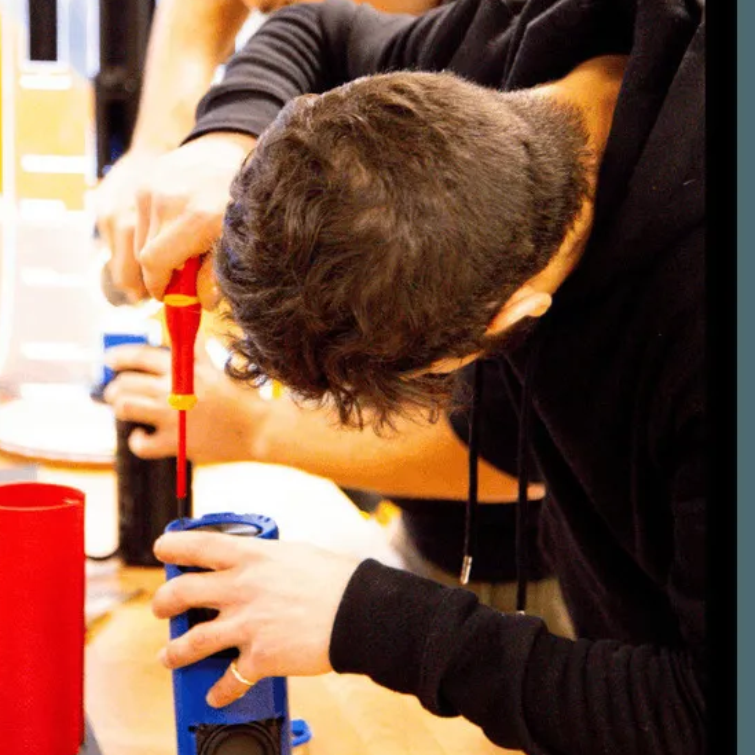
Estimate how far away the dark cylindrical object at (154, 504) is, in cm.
187.6
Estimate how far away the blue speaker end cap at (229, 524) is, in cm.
157.8
